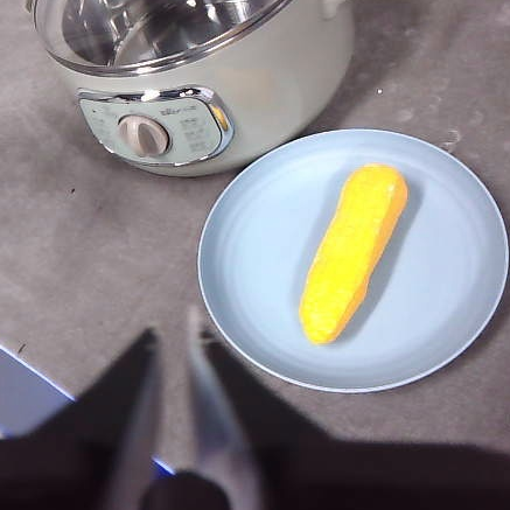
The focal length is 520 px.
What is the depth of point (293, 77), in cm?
37.7
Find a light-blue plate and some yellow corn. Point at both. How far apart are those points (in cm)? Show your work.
Light-blue plate: pixel (441, 271), depth ≈ 34.8 cm
Yellow corn: pixel (371, 204), depth ≈ 35.0 cm
Difference in the image plane ≈ 6.3 cm
Depth difference = 35.0 - 34.8 = 0.2 cm
Straight-line distance = √(difference in the image plane² + depth difference²) = √(6.3² + 0.2²) = 6.3 cm
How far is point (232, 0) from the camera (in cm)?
49.5
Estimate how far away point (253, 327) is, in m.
0.369
